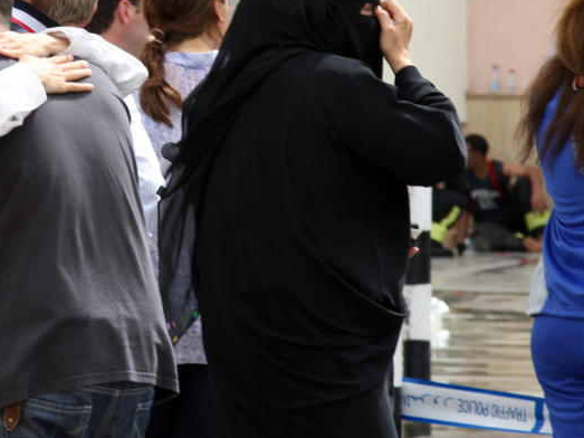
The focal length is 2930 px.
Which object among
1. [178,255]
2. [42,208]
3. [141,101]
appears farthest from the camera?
[141,101]

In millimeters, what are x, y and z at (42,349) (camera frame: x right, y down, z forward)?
(-465, 243, 5457)

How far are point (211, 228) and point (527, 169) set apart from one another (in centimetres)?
2475

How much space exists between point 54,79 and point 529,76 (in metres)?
26.3

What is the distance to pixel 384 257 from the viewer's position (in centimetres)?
618

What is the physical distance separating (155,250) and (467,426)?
159 inches

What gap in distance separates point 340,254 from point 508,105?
1017 inches

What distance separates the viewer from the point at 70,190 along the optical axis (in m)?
5.57

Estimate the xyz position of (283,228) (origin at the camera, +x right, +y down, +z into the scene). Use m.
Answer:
(-0.02, 0.02, 6.12)

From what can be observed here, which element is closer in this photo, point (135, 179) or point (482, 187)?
point (135, 179)

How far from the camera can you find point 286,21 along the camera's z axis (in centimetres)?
623

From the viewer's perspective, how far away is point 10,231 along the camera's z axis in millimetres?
5495

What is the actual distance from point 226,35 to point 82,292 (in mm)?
1139

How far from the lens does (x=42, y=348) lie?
5.46 m

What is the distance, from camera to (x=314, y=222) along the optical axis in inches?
240

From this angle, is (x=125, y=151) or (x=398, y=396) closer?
(x=125, y=151)

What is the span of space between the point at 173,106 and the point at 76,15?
404 mm

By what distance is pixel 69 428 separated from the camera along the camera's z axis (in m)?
5.51

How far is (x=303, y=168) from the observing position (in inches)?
240

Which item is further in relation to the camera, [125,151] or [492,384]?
[492,384]

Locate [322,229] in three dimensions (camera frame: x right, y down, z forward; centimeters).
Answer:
(6, 2, 610)

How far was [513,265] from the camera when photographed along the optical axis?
28.5 m

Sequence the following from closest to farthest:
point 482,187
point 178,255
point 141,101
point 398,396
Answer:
1. point 178,255
2. point 141,101
3. point 398,396
4. point 482,187
